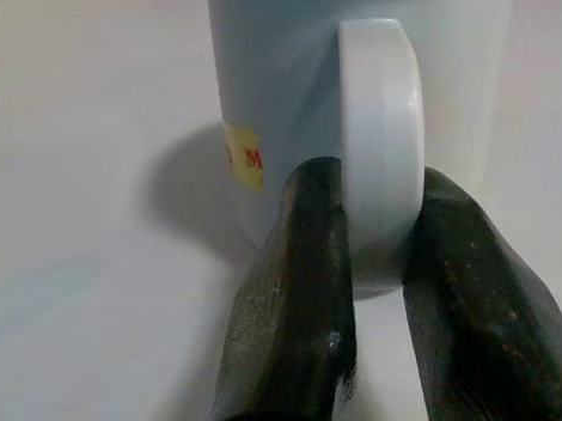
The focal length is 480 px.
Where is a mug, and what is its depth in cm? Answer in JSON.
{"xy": [358, 48], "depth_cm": 8.5}
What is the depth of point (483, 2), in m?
0.110
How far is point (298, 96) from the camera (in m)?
0.111
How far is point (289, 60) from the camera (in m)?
0.108
